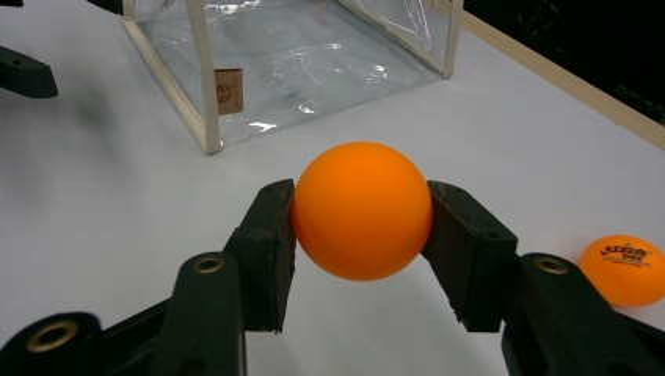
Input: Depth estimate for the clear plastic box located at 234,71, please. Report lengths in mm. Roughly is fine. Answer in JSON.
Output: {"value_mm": 208}
